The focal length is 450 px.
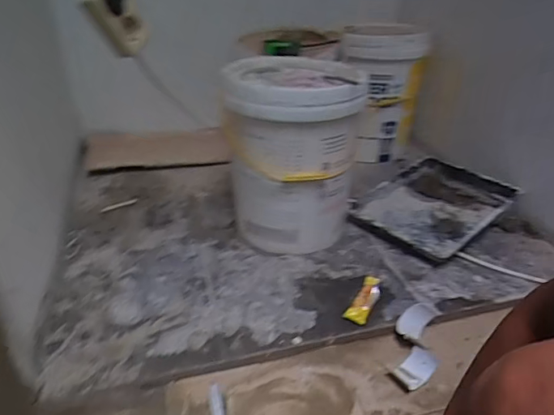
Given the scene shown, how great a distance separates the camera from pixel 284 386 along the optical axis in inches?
29.56

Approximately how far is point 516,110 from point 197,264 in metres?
0.996

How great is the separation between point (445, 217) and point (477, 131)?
39.8 cm

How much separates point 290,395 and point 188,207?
58.9 cm

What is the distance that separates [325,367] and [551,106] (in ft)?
3.375

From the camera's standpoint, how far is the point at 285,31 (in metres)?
1.275

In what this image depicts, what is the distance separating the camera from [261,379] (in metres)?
0.760

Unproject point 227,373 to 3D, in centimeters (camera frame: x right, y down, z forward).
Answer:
(-8.2, 27.9, 76.3)

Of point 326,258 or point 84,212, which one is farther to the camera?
point 84,212

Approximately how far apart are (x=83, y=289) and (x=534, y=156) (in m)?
1.336

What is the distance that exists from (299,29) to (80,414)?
1.060 m

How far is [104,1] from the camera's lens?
0.631 metres

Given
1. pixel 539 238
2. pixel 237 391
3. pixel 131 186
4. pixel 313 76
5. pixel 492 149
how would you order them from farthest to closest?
pixel 492 149
pixel 131 186
pixel 539 238
pixel 313 76
pixel 237 391

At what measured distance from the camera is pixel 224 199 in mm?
1221

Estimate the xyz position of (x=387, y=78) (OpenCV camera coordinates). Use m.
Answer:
(0.313, -0.366, 1.286)

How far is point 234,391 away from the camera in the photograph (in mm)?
741

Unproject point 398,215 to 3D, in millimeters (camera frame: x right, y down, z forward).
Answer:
(304, 19, 1132)

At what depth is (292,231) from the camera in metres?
0.996

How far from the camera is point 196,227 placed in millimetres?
1110

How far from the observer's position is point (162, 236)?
106.7cm

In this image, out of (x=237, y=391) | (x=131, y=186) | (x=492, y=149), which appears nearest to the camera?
(x=237, y=391)

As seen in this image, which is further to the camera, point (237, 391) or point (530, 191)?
point (530, 191)
